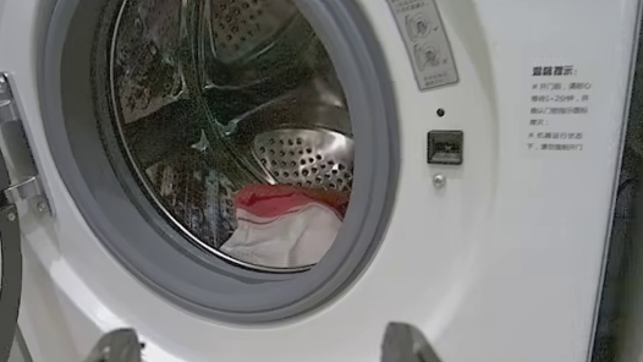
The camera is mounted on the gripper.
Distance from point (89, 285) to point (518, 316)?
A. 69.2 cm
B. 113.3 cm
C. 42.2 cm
C.
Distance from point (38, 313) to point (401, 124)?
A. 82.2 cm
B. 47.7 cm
B.
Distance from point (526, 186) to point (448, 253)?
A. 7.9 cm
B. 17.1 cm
A.
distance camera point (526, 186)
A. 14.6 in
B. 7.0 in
A.
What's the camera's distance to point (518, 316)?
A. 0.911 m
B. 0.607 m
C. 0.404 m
C.
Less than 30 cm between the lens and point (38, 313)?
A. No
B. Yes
A.
